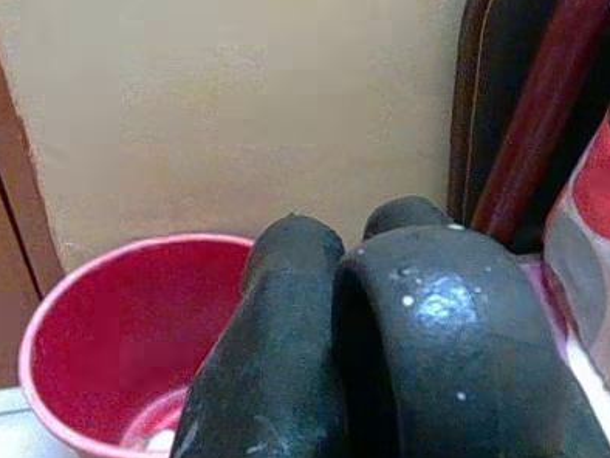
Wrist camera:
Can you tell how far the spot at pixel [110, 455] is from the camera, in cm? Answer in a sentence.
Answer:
Looking through the camera, the spot at pixel [110, 455] is about 54.4 cm away.
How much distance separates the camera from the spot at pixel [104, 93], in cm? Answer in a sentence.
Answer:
Along the camera's viewing axis, the spot at pixel [104, 93] is 59.0 cm out.
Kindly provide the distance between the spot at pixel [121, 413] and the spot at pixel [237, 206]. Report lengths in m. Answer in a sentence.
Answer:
The estimated distance from the spot at pixel [237, 206] to the spot at pixel [121, 413] is 0.300 m.
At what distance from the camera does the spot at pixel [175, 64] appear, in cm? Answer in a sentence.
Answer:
From the lens, the spot at pixel [175, 64] is about 58.1 cm away.
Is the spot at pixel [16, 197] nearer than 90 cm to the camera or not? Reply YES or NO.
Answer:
YES
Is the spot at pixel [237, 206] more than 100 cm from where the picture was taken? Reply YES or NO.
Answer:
NO
